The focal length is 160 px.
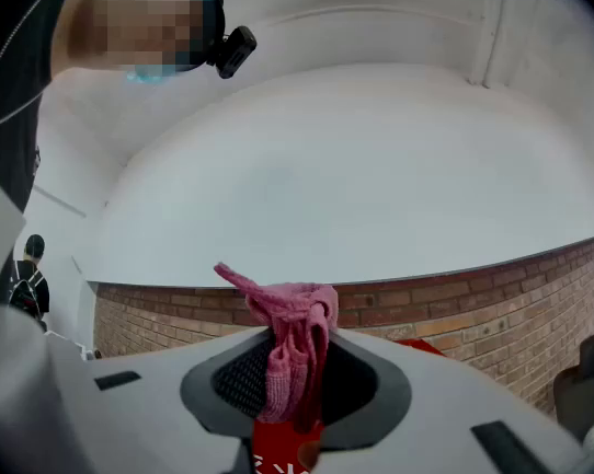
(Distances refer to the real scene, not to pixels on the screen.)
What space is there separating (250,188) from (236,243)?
20.9cm

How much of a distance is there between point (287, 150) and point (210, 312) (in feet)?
2.438

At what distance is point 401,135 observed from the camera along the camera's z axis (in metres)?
0.506

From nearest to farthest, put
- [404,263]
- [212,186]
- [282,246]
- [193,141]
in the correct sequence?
[404,263], [282,246], [212,186], [193,141]

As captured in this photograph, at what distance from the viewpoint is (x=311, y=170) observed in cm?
54.4

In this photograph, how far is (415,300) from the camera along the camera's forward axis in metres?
0.456

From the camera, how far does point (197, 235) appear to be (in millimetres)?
583

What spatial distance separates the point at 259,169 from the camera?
1.987 ft

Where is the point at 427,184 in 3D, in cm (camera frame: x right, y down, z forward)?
(40.5, -16.6, 42.0)

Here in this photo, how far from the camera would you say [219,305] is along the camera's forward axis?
2.068ft

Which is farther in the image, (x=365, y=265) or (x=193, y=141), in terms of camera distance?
(x=193, y=141)

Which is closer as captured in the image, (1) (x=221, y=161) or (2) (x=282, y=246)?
(2) (x=282, y=246)

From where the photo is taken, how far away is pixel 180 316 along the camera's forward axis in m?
0.658

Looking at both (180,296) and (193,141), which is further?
(193,141)

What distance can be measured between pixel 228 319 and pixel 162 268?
357 millimetres

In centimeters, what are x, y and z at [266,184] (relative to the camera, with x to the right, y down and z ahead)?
(-10.8, -18.8, 57.1)

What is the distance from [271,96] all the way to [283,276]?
1009 millimetres

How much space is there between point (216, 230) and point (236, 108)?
83.4 cm

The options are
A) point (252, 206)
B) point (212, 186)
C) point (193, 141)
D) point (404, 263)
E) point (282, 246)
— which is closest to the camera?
point (404, 263)

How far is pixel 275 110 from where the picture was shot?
29.06 inches

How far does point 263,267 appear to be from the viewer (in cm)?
47.7

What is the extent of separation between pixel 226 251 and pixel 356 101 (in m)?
0.878

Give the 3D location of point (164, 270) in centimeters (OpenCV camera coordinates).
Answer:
(-55.6, 13.9, 58.2)
